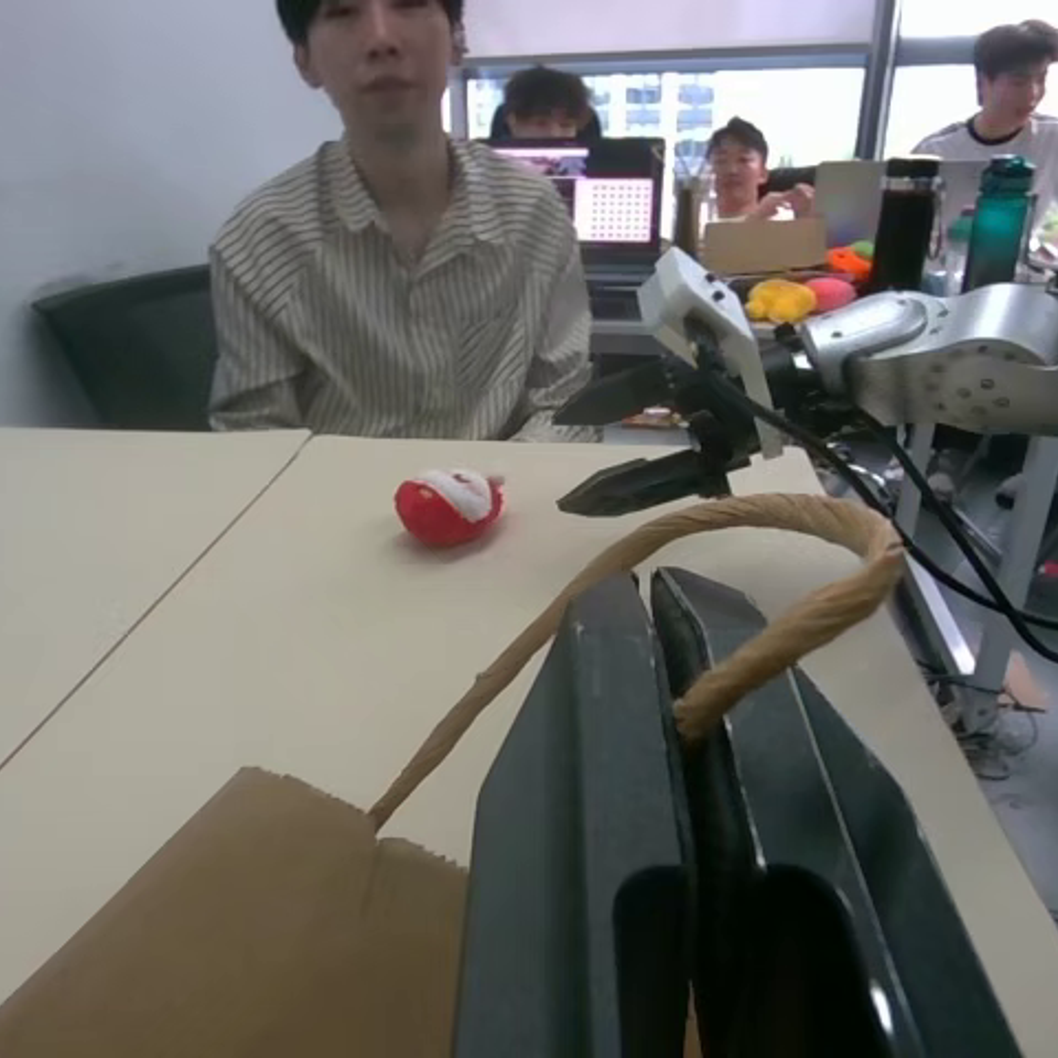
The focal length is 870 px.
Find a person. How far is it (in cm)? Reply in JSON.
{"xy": [406, 274], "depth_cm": 88.4}
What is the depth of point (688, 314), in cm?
39.4
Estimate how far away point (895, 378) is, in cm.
39.8
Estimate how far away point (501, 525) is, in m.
0.561
